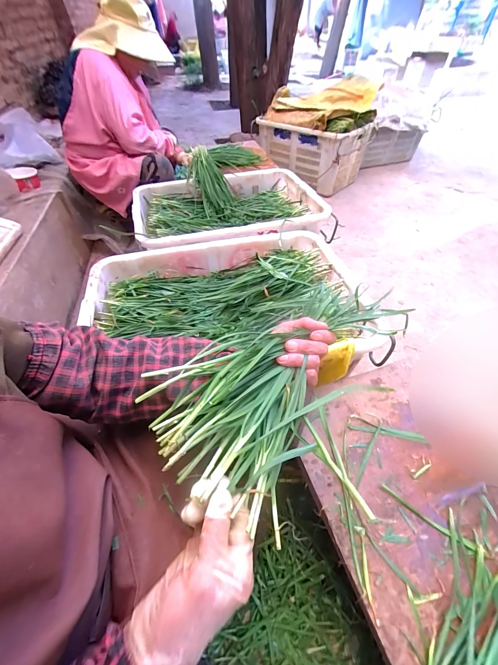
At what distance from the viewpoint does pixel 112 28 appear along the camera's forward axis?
0.87 meters

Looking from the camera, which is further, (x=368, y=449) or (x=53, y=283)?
(x=53, y=283)

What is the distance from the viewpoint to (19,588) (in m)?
0.18

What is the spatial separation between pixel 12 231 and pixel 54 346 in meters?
0.84

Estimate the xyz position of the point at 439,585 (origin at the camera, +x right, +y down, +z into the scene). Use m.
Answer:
(0.276, 0.366, 0.396)

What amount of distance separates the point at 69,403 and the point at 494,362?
129.7 centimetres

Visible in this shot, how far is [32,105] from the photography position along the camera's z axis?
5.582 feet

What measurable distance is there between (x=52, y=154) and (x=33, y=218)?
43.2cm

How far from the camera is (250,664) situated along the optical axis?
0.51 m

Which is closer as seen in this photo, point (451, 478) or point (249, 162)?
point (451, 478)

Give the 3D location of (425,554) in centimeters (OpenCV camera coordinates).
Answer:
(27.2, 34.1, 42.0)

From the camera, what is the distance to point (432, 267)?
1.37m

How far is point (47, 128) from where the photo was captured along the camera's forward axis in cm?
162.3

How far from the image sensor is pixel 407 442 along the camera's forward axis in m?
0.53

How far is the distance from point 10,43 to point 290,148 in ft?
5.57

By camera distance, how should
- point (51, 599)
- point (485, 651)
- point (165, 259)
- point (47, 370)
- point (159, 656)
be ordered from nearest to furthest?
point (159, 656)
point (51, 599)
point (47, 370)
point (485, 651)
point (165, 259)

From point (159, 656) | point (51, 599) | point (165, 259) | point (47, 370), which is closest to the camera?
point (159, 656)

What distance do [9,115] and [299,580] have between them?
87.82 inches

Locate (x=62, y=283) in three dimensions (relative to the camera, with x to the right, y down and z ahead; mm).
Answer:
(-737, -193, 1083)

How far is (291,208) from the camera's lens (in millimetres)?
1095

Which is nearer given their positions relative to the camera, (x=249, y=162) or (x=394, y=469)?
(x=394, y=469)

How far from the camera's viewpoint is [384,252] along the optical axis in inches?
56.02

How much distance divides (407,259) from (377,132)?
1108 millimetres
